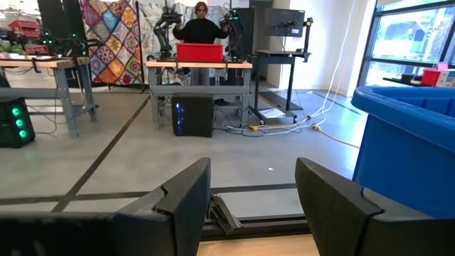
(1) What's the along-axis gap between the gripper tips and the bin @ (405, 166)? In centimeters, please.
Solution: 6.2 centimeters.
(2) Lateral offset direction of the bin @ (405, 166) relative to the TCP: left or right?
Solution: Right.
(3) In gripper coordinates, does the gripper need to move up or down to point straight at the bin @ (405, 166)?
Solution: Down.
